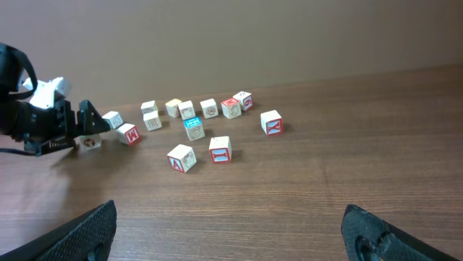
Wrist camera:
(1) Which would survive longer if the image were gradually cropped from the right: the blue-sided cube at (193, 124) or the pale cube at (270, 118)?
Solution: The blue-sided cube
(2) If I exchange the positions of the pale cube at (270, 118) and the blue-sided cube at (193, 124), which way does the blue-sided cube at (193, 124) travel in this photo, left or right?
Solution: Right
